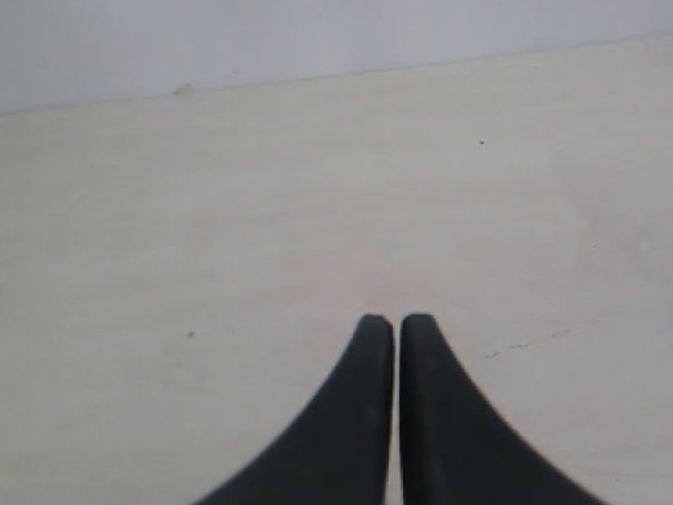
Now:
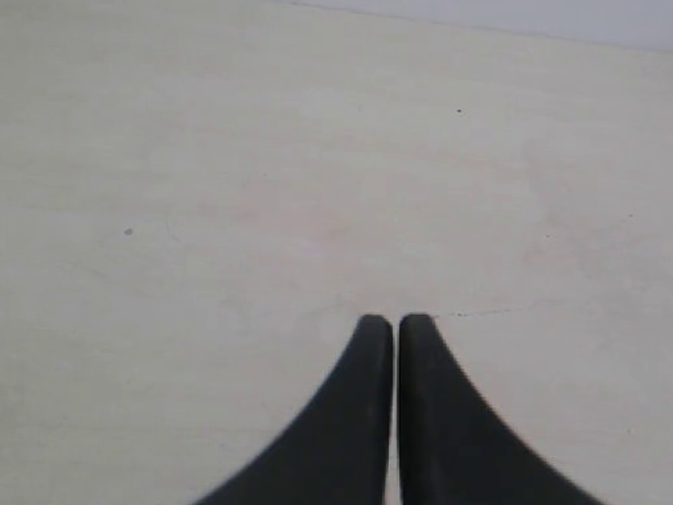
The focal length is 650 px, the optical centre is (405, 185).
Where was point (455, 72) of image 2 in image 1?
[469, 105]
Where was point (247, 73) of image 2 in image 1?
[273, 156]
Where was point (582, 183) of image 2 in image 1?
[616, 184]
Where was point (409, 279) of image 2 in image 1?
[460, 321]
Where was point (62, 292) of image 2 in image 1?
[137, 406]
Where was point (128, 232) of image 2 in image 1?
[188, 334]
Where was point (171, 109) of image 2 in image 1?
[208, 207]
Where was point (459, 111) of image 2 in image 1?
[480, 143]
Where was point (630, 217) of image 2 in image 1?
[672, 208]
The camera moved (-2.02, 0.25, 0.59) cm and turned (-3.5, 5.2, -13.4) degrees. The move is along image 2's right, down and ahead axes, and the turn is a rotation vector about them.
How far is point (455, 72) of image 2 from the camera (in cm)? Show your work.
In image 1: (469, 105)
Lens distortion: small
Without the rotation = (469, 105) rotated by (3.5, -5.2, 13.4) degrees = (432, 76)
Disparity in x = 432 - 455 = -23 px
Pixels from centre = 432 - 405 = 27 px
Depth = (focal length * move right - pixels from centre * move ahead) / disparity = (650 * (-2.02) - 27 * 0.59) / (-23) = (-1313 - 15.93) / (-23) = -1328.93 / (-23) = 57.8 cm
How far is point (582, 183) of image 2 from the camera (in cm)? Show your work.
In image 1: (616, 184)
Lens distortion: small
Without the rotation = (616, 184) rotated by (3.5, -5.2, 13.4) degrees = (552, 186)
Disparity in x = 552 - 582 = -30 px
Pixels from centre = 552 - 405 = 147 px
Depth = (focal length * move right - pixels from centre * move ahead) / disparity = (650 * (-2.02) - 147 * 0.59) / (-30) = (-1313 - 86.73) / (-30) = -1399.73 / (-30) = 46.7 cm
